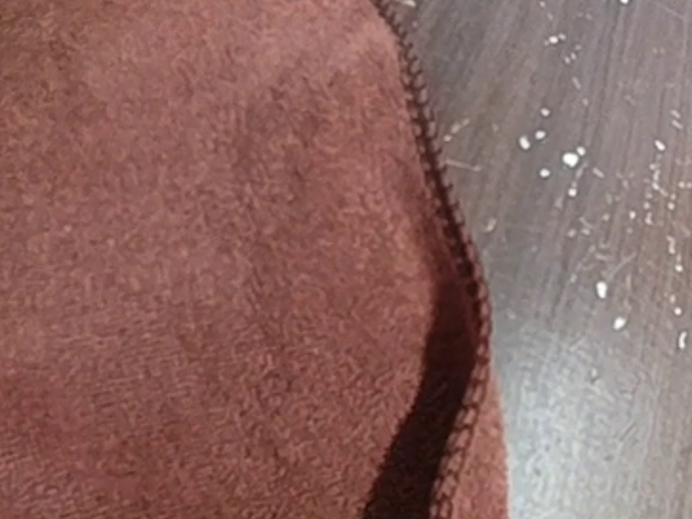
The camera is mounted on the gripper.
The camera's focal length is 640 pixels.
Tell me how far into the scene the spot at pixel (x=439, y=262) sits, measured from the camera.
14.3 cm
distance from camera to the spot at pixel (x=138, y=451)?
10.8 cm
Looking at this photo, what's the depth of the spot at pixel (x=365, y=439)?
12.1 cm
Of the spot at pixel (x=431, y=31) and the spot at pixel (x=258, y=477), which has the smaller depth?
The spot at pixel (x=258, y=477)
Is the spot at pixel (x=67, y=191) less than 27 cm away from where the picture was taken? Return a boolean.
True
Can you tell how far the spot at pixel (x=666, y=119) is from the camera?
20.0 cm
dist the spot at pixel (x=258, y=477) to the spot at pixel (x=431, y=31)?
13.0 cm
